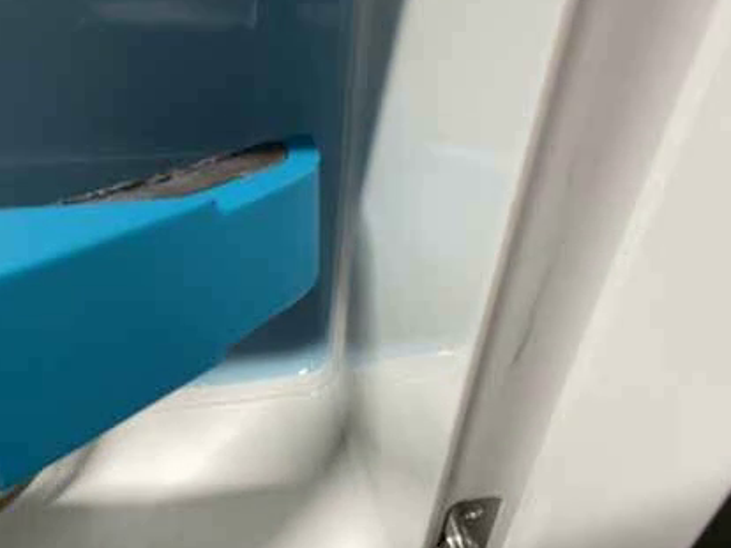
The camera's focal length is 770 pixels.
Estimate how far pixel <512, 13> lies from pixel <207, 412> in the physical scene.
7 in.
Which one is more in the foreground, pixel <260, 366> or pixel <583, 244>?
Pixel <583, 244>.
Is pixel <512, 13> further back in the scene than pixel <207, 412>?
No.
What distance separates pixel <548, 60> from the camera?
4 in.
